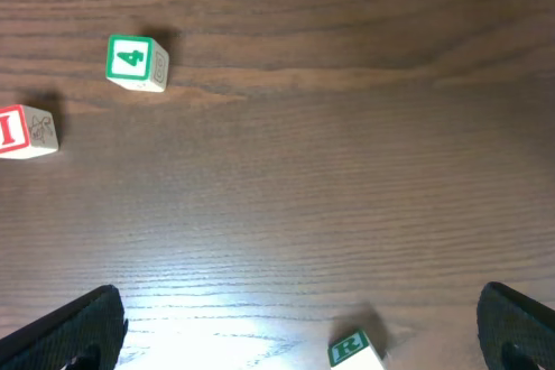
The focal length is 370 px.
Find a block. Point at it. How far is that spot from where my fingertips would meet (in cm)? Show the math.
Where the fingertips would meet: pixel (294, 312), depth ≈ 9.5 cm
Block: pixel (137, 58), depth ≈ 23.8 cm
Forward = object depth - fingertip depth = 23.8 - 9.5 = 14.3 cm
Right of the fingertips ≈ -10.4 cm
Down from the fingertips ≈ -11.4 cm
Straight-line distance = sqrt(forward^2 + right^2 + down^2) = sqrt(14.3^2 + (-10.4)^2 + (-11.4)^2) = 21.0 cm
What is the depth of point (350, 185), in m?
0.27
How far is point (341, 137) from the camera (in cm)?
26.8
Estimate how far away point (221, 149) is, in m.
0.27
